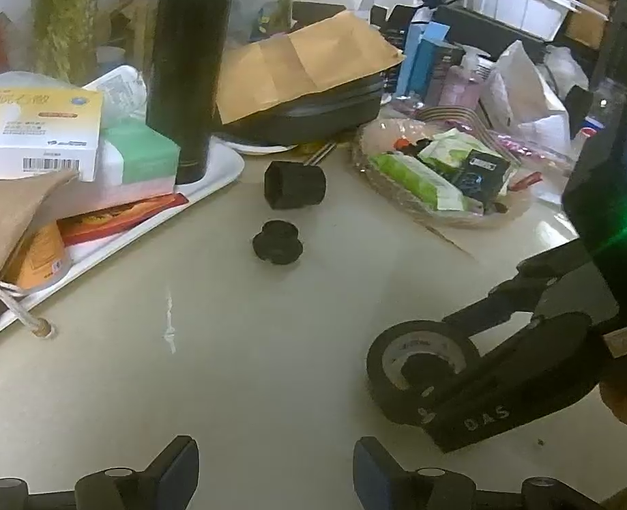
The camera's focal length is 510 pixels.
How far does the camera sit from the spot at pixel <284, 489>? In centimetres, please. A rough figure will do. 25 cm
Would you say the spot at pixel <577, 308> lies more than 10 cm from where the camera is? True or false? True
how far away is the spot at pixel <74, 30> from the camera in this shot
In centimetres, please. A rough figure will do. 43 cm
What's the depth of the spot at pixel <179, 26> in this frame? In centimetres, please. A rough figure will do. 39 cm
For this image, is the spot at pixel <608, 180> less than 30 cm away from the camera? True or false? True
